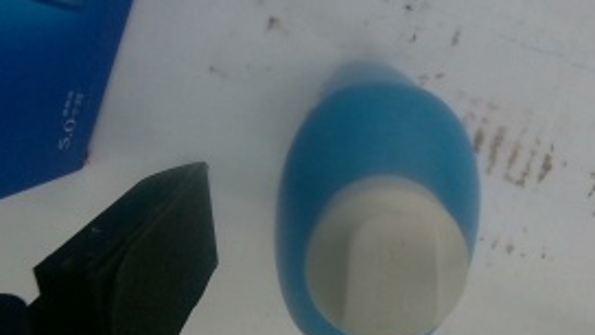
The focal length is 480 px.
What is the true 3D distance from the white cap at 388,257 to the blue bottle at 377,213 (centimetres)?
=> 0.8 cm
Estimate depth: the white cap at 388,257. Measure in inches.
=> 3.5 in
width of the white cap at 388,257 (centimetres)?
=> 3.1 cm
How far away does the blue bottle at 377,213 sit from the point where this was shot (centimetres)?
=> 9.0 cm
